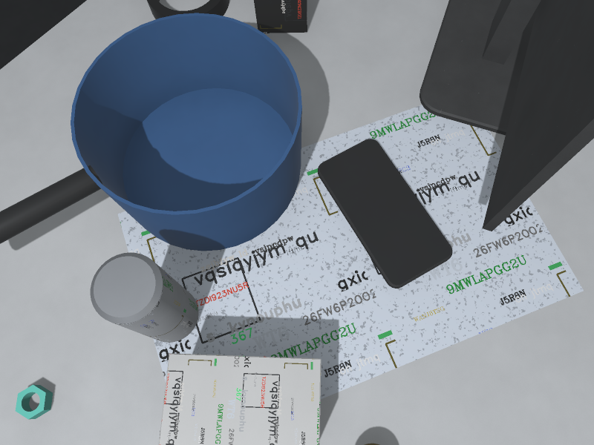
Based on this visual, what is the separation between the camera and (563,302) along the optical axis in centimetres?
48.5

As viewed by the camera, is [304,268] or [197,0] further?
[197,0]

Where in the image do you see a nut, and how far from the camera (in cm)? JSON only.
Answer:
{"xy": [25, 401], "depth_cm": 46.0}

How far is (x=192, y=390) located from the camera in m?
0.394

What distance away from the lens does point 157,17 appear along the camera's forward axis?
59.5 centimetres

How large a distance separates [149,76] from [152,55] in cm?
2.7

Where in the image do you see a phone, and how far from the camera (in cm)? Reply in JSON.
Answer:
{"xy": [384, 213], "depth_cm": 51.0}

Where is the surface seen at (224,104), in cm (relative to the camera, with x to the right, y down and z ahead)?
(-8.1, -13.3, 56.2)

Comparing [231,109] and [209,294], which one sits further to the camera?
[231,109]

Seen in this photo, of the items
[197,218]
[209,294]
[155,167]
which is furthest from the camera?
[155,167]

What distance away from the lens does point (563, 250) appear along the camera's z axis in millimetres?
502

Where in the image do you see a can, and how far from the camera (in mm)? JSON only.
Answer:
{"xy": [143, 298], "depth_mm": 360}

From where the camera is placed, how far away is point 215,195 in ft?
1.725

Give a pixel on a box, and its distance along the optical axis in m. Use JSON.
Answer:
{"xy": [241, 400], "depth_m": 0.391}

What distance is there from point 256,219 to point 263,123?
0.443ft

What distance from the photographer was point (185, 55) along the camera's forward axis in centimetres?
51.5

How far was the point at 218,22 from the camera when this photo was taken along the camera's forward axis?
470mm

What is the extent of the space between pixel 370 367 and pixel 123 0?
0.520 meters

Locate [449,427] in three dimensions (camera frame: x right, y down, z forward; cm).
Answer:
(13.7, 18.4, 45.0)

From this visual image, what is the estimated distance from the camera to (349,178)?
0.524 m

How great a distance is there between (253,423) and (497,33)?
1.481 feet
